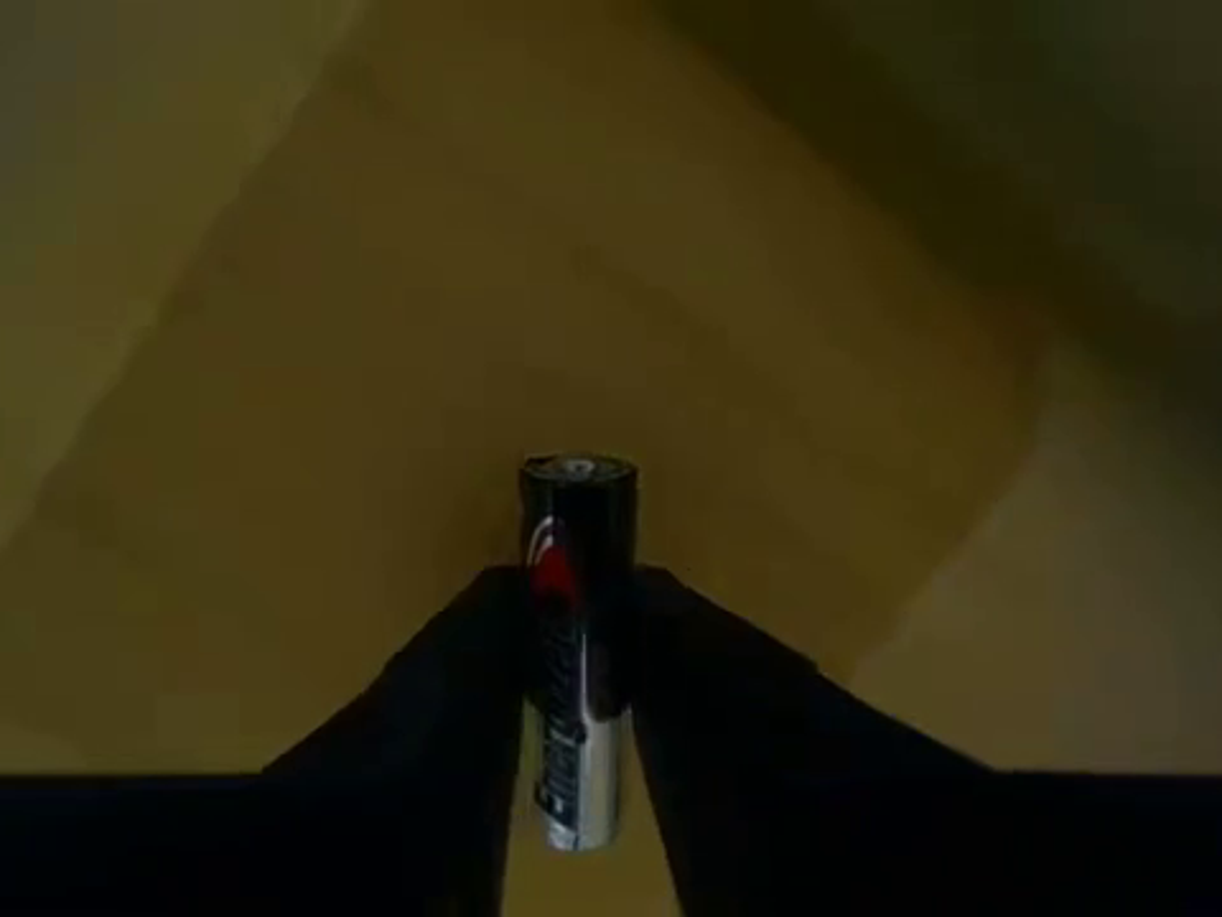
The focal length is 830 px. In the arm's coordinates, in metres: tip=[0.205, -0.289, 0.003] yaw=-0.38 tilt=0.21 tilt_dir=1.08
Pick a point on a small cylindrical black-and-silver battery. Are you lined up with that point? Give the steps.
Small cylindrical black-and-silver battery: pixel (576, 487)
Where the gripper would land: (572, 602)
Gap right in the image ≈ -0.002 m
Gap up in the image ≈ 0.018 m
Image right, in the arm's axes = (cos(yaw), sin(yaw)) = (cos(-0.38), sin(-0.38)) = (0.929, -0.371)
Image up, in the arm's axes = (-sin(yaw), cos(yaw)) = (0.371, 0.929)
Move = gap right × image right + gap up × image up = -0.002 × (0.929, -0.371) + 0.018 × (0.371, 0.929) = (0.005, 0.017) m
Goal = tip + move = (0.205, -0.289) + (0.005, 0.017) = (0.210, -0.272) m
Length of the move = √(0.005² + 0.017²) = 0.018 m
Lined up (within 0.02 m)? 0.018 < 0.02, so yes
